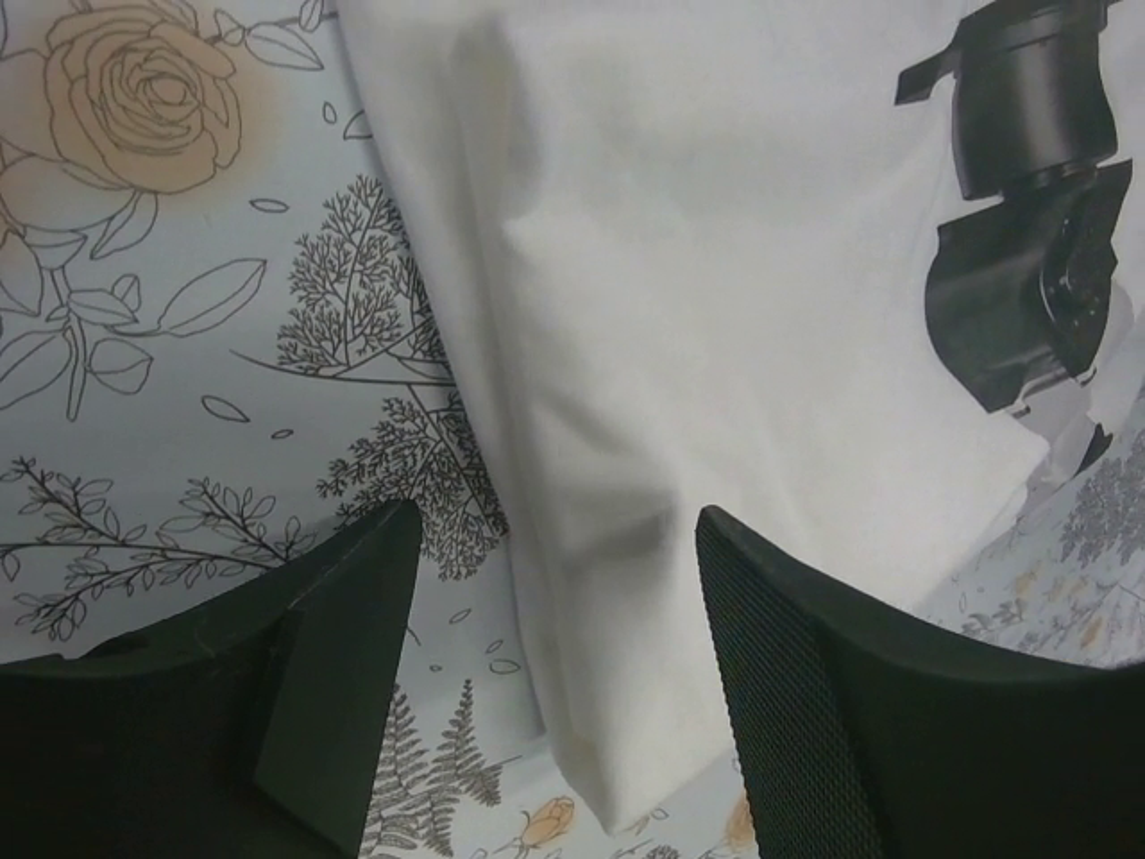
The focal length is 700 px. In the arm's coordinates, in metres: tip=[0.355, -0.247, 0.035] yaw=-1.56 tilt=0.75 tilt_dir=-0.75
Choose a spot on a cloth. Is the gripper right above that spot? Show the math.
Cloth: pixel (673, 210)
Going straight down, the gripper lands at: (552, 520)
Offset right in the picture ≈ 0.021 m
Offset up in the picture ≈ 0.064 m
Picture right, in the arm's axes = (cos(yaw), sin(yaw)) = (cos(-1.56), sin(-1.56)) = (0.011, -1.000)
Picture up, in the arm's axes = (-sin(yaw), cos(yaw)) = (1.000, 0.011)
Move = offset right · picture right + offset up · picture up = 0.021 · (0.011, -1.000) + 0.064 · (1.000, 0.011) = (0.064, -0.020) m
New position = tip + move = (0.355, -0.247) + (0.064, -0.020) = (0.419, -0.267) m
Length of the move = √(0.064² + (-0.020)²) = 0.067 m
Lined up (within 0.02 m)? 0.067 ≥ 0.02, so no
